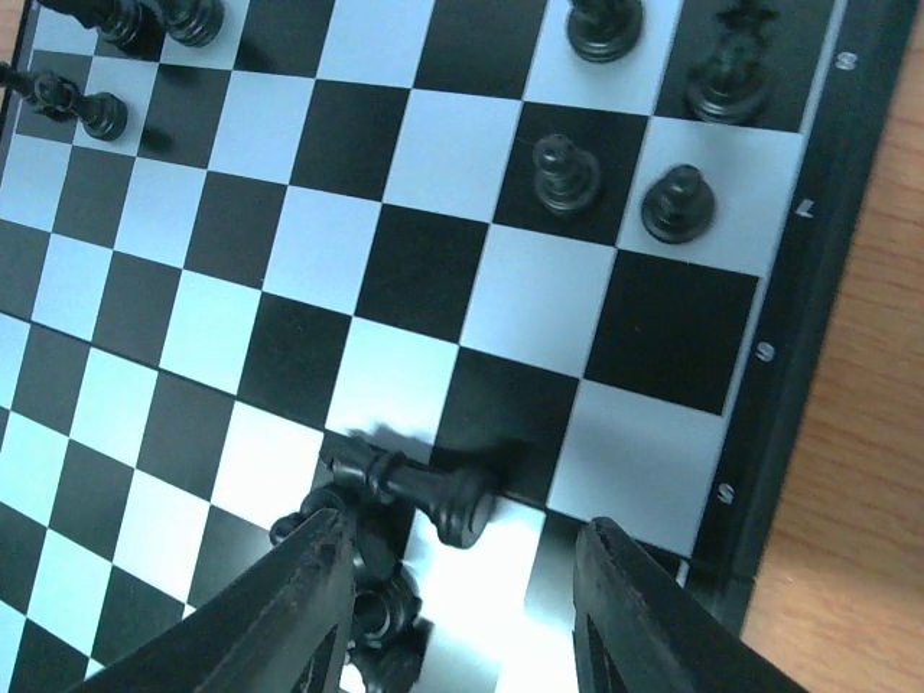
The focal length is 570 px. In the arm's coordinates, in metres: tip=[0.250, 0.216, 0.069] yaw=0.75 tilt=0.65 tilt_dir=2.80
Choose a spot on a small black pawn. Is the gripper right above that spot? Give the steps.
Small black pawn: at (566, 181)
Spot straight below the gripper: (530, 492)
Offset right in the picture ≈ 0.013 m
Offset up in the picture ≈ 0.070 m
Picture right, in the arm's axes = (cos(yaw), sin(yaw)) = (cos(0.75), sin(0.75)) = (0.732, 0.682)
Picture up, in the arm's axes = (-sin(yaw), cos(yaw)) = (-0.682, 0.732)
Move = offset right · picture right + offset up · picture up = 0.013 · (0.732, 0.682) + 0.070 · (-0.682, 0.732) = (-0.038, 0.060) m
New position = tip + move = (0.250, 0.216) + (-0.038, 0.060) = (0.212, 0.276) m
Length of the move = √((-0.038)² + 0.060²) = 0.071 m
Lined up (within 0.02 m)? 0.071 ≥ 0.02, so no
